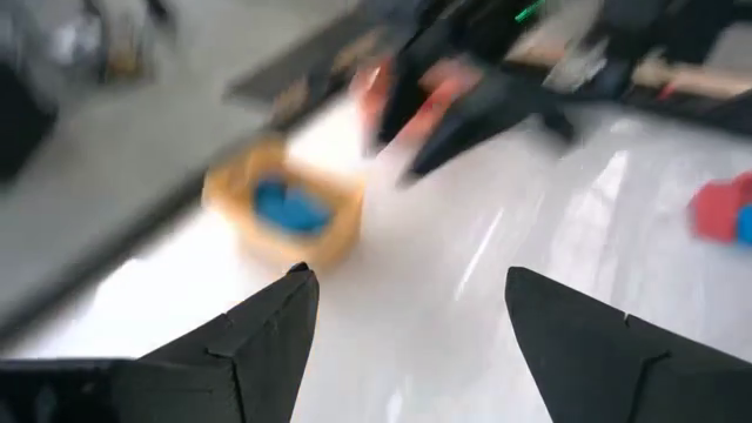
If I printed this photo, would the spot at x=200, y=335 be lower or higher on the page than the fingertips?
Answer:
lower
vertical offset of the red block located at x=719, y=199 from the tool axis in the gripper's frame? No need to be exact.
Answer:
0.06 m down
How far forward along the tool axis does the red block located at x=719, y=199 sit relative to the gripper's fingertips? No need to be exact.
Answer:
0.28 m
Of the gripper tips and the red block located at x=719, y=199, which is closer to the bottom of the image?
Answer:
the gripper tips
